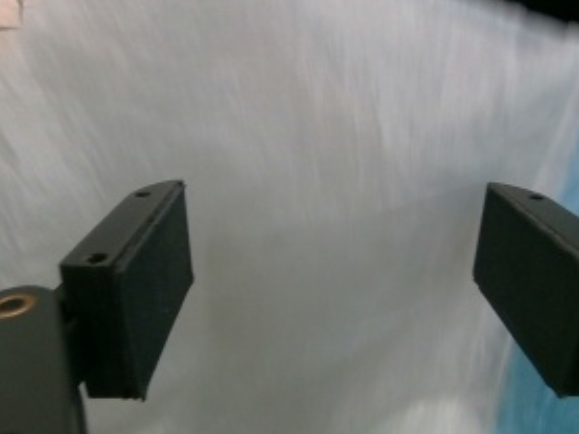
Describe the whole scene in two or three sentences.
Two black gripper jaws reach in from the left and right sides, held apart with nothing between them. Behind them is a blurry, pale grey-white surface that looks like a wrinkled sheet or film. A strip of blue shows along the right side, and a dark shape cuts across the top right corner.
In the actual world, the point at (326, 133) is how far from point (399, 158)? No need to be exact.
2 cm
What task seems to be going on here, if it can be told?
Unclear; the open gripper is facing a pale surface
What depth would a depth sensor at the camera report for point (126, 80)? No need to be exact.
11 cm
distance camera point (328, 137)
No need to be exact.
11 cm
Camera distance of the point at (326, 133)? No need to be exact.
11 cm
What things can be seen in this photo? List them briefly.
Black gripper jaws, a whitish sheet-like surface, a blue area
